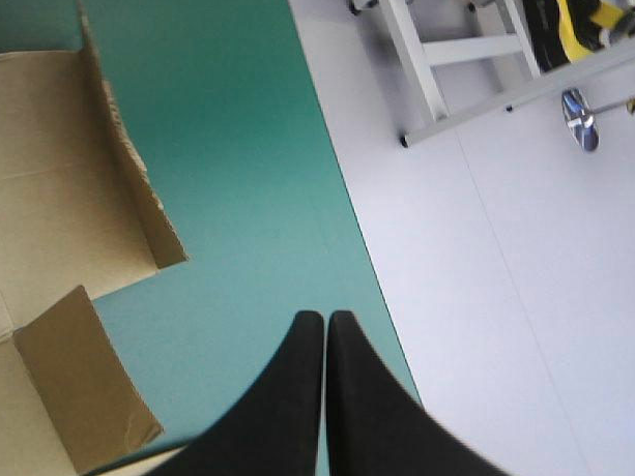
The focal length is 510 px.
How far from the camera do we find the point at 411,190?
5.288ft

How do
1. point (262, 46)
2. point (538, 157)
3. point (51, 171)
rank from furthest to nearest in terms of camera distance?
point (538, 157)
point (262, 46)
point (51, 171)

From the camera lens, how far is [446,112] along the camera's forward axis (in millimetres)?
1563

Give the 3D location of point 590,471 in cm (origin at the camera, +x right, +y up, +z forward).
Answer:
(100.7, -85.9, 193.8)

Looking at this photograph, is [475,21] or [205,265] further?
[475,21]

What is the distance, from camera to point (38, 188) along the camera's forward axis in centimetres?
34.6

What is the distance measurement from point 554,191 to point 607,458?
1.090m

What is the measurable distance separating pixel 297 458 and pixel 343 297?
1.455 feet

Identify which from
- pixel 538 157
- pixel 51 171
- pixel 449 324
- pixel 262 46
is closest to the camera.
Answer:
pixel 51 171

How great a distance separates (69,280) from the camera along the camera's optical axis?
0.349 m

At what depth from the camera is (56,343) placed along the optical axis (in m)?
0.300

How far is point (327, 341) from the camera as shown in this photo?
10.5 cm

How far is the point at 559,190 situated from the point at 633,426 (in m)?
1.057

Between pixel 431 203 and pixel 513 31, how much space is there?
34.91 inches

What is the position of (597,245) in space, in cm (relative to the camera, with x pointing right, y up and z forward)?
(131.9, -3.5, 243.3)

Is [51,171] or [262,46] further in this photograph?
[262,46]

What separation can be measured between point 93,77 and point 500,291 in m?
1.701

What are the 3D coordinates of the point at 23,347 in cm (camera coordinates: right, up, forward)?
(-18.1, -6.7, 32.3)

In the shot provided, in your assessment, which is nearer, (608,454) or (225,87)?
(225,87)

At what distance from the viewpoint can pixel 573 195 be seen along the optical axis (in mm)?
2393

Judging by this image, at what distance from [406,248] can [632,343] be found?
5.194ft

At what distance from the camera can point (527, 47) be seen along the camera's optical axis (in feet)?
6.679

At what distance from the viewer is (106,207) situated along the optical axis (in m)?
0.372
